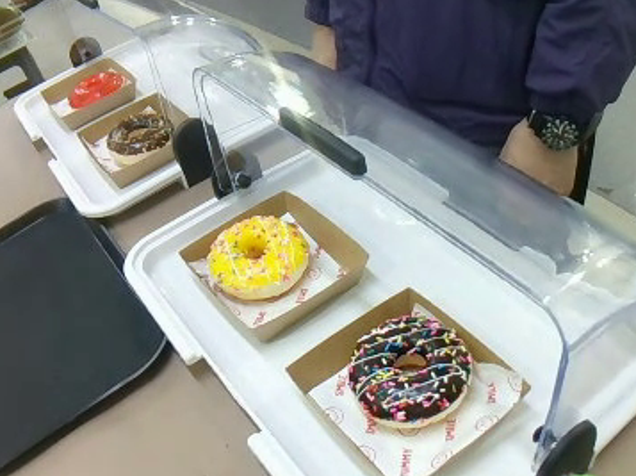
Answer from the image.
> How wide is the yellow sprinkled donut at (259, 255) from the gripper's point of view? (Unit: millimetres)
I'd say 91 mm.
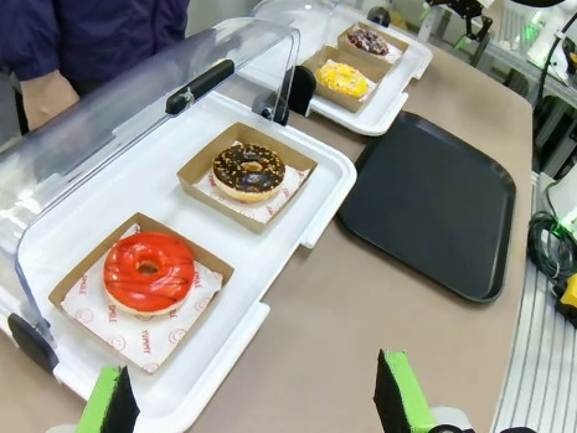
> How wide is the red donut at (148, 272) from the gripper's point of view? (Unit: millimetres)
I'd say 93 mm.
